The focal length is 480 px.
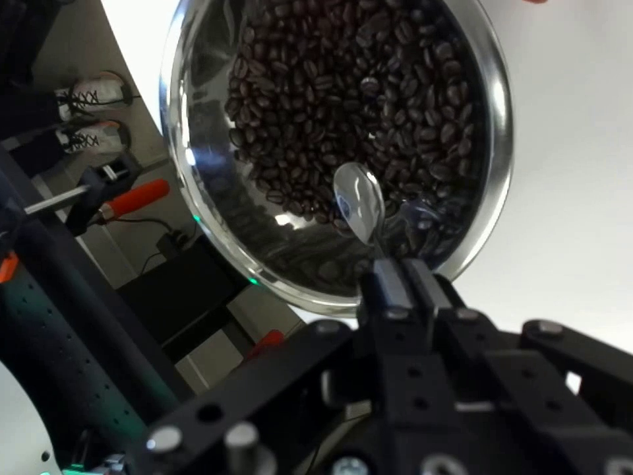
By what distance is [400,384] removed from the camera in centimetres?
9.4

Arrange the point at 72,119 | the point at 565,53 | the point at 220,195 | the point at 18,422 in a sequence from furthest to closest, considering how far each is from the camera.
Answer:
the point at 72,119
the point at 18,422
the point at 220,195
the point at 565,53

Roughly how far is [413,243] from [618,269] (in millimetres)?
116

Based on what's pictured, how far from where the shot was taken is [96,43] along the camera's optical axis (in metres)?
1.499

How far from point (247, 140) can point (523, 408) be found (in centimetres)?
25.6

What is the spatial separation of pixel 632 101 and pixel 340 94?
15.0cm

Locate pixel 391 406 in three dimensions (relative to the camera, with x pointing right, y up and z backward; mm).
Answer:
(14, -31, -88)

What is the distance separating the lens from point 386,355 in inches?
4.16

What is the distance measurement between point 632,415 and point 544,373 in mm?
26

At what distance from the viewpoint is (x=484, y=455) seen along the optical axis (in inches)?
2.98

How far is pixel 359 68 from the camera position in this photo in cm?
27.8

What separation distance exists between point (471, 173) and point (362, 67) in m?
0.089

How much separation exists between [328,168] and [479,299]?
0.132 meters

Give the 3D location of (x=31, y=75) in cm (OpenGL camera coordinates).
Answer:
(-100.8, 57.4, -170.3)

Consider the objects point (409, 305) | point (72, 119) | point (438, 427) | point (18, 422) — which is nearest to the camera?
point (438, 427)

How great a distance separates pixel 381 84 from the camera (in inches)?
10.78

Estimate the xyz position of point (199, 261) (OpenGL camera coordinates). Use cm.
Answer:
(-13.3, -2.7, -54.8)

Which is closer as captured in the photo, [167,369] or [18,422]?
[167,369]

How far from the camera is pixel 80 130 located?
1.604 metres

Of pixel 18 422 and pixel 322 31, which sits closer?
pixel 322 31

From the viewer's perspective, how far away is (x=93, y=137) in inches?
62.51

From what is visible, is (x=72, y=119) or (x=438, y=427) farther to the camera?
(x=72, y=119)

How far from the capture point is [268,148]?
31.0 cm
